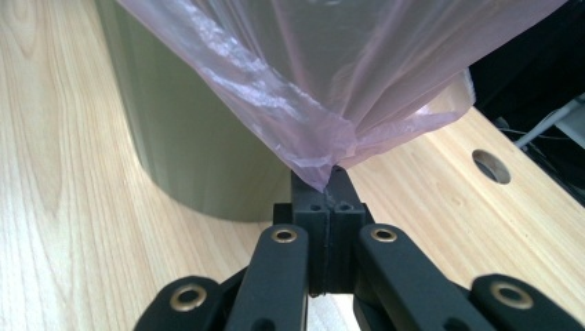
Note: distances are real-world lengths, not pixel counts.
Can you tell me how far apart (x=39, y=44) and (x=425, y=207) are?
13.70 inches

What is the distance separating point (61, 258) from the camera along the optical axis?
0.15 meters

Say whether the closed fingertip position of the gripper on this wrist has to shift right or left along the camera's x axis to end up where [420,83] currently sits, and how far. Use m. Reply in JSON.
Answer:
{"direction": "right", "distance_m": 0.029}

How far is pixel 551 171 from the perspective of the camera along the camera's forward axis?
66.49 inches

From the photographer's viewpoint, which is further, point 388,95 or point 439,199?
point 439,199

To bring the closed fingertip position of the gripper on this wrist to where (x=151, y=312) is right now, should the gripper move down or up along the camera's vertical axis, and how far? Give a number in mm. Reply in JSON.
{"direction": "down", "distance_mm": 19}

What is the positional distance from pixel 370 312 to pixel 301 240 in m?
0.02

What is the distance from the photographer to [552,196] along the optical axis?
344 mm

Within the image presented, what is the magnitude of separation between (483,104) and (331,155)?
5.674ft

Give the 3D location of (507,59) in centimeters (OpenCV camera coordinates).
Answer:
(102.7, -50.4, 142.0)

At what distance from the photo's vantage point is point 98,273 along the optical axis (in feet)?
0.51

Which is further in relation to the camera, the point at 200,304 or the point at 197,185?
the point at 197,185

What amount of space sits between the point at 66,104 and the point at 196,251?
145 millimetres

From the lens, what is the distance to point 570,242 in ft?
0.99

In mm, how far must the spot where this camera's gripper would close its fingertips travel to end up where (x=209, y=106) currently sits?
51

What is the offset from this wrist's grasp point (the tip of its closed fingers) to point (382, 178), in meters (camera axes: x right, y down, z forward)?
(0.073, 0.005, 0.158)

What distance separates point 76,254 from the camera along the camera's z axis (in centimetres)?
15.8

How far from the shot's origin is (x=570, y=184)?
1.66 meters

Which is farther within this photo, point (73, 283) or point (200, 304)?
point (73, 283)

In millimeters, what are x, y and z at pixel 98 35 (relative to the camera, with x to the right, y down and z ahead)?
(-173, -117, 266)

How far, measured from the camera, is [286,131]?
0.299 ft

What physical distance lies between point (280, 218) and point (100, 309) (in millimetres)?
122

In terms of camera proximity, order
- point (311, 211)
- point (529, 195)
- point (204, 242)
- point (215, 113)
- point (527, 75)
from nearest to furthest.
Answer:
point (311, 211) < point (215, 113) < point (204, 242) < point (529, 195) < point (527, 75)

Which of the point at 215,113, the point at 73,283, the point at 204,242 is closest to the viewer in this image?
the point at 215,113

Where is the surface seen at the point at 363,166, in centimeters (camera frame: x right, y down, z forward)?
(6.5, 0.1, 27.3)

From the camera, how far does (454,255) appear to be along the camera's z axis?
0.792 ft

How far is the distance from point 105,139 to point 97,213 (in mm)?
56
